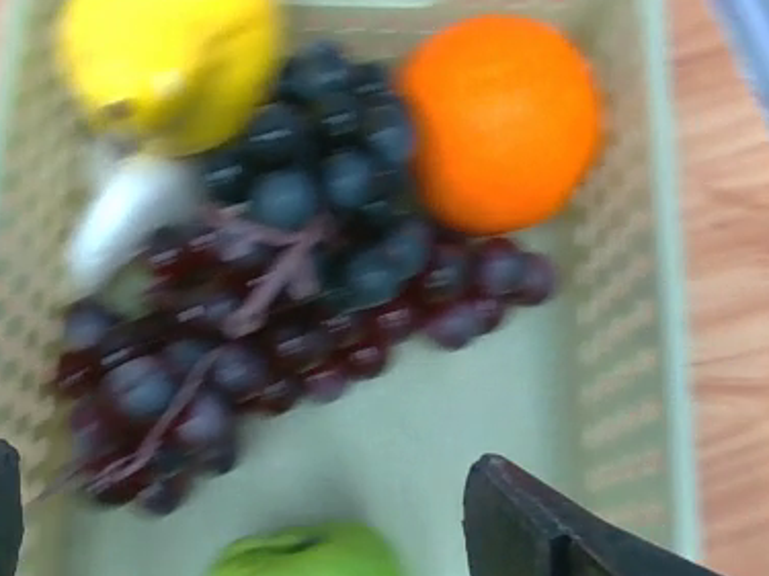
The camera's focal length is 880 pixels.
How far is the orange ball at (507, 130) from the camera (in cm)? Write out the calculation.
True size: about 7.0 cm
Edges: (486, 17), (525, 226)
Size in the image = sqrt((525 - 486)^2 + (226 - 17)^2) = 213 px
Distance from the camera = focal length * true size / size in the image = 880 * 7.0 / 213 = 28.9 cm
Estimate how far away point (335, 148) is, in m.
0.259
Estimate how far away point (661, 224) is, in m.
0.257
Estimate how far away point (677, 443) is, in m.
0.240
